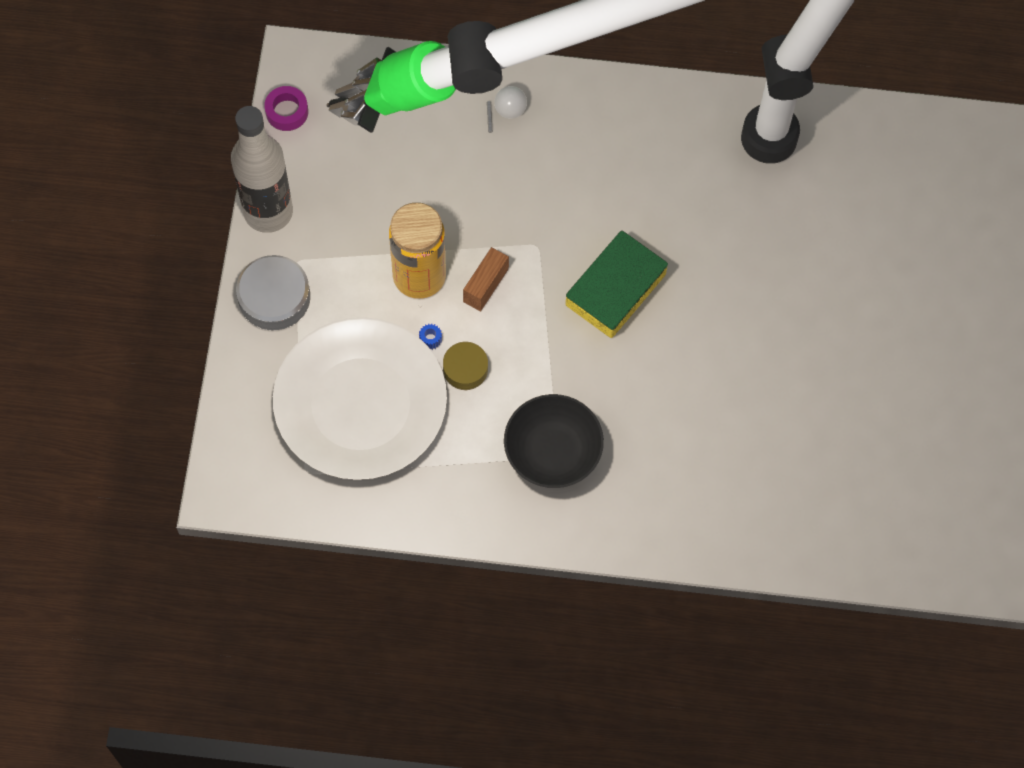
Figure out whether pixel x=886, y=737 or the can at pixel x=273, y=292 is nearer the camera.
can at pixel x=273, y=292
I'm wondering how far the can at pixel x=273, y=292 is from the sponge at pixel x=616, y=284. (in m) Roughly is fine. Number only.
0.4
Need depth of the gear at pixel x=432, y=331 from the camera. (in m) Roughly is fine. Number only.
2.6
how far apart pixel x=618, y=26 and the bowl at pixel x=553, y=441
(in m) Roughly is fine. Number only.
0.5
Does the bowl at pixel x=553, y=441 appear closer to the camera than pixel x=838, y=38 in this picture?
yep
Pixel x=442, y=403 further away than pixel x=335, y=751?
nope
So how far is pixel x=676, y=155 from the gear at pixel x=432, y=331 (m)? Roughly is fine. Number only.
0.4
